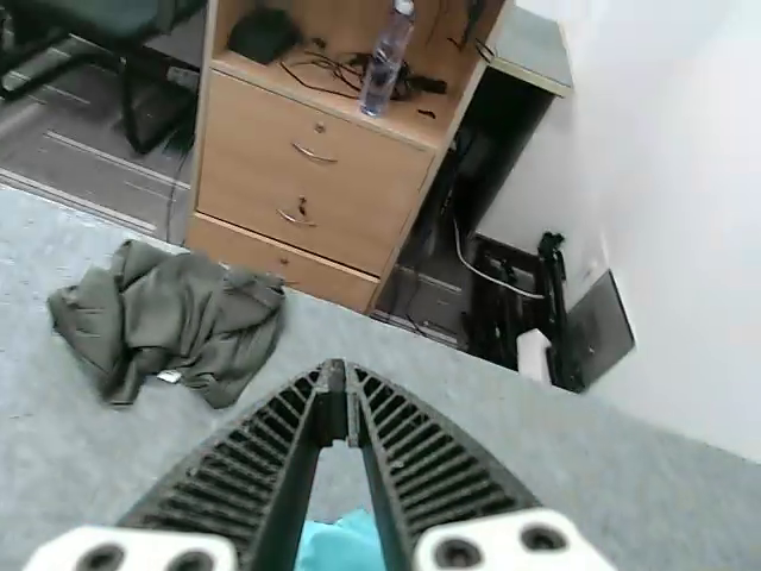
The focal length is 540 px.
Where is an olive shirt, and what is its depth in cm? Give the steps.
Pixel: (168, 314)
Opposite edges: (48, 305), (270, 355)
Apparent size = √((270 − 48)² + (355 − 305)²) = 228 px
Actual size ≈ 20.2 cm
Distance from the camera = focal length × actual size ÷ apparent size = 540 × 20.2 ÷ 228 = 47.8 cm
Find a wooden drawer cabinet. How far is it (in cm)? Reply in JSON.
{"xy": [310, 179], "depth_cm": 121.8}
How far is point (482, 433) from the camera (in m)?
0.55
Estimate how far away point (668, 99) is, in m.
1.08
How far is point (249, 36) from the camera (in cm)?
113.8
